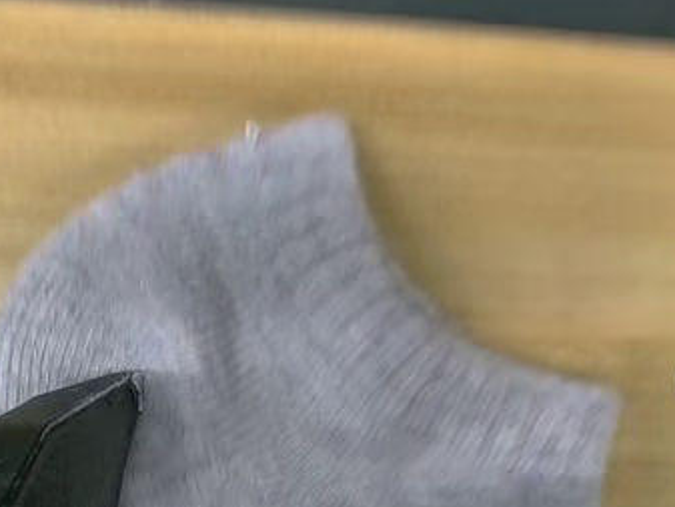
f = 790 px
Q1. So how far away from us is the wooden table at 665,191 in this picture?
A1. 4.6 inches

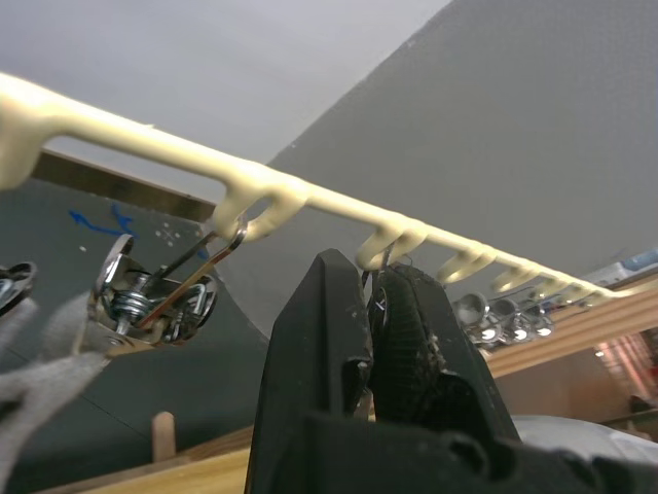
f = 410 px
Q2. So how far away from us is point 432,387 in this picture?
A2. 2.4 inches

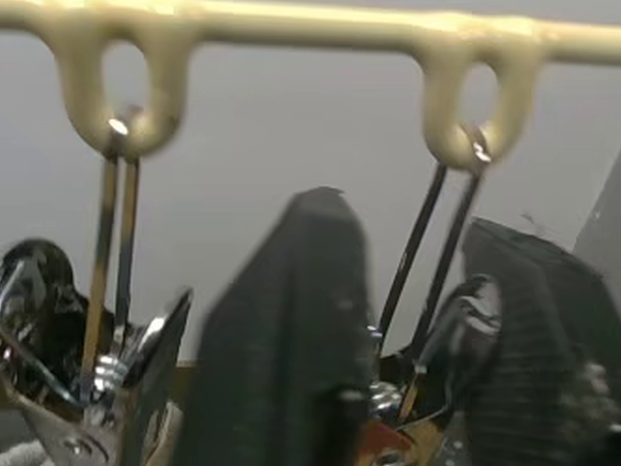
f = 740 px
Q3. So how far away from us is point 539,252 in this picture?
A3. 3.5 inches

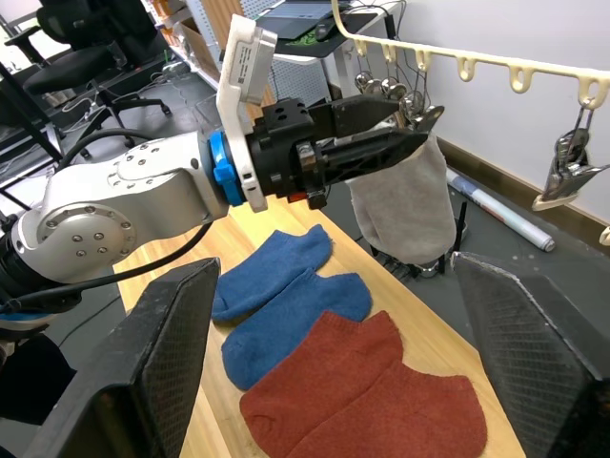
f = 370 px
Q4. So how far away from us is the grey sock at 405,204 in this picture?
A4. 14.1 inches

